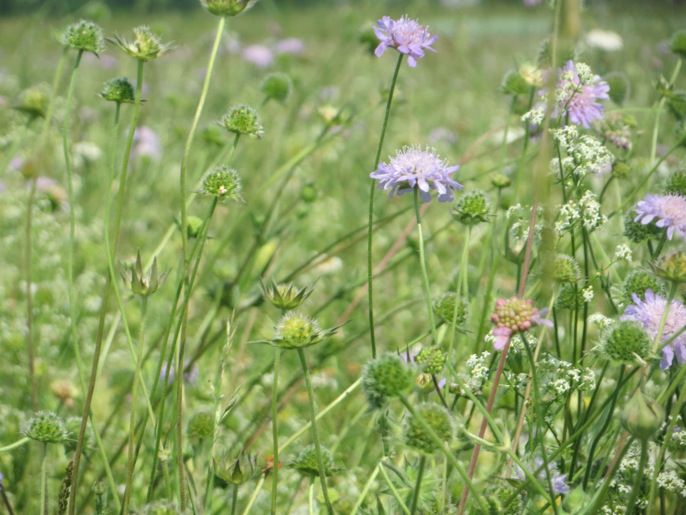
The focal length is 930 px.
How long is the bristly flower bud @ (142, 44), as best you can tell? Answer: Roughly 0.025 metres
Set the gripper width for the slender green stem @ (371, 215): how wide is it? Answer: Roughly 0.002 metres
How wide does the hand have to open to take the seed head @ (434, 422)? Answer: Roughly 0.018 metres
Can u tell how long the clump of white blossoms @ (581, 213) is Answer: Roughly 0.019 metres
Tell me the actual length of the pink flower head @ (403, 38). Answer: Roughly 0.026 metres
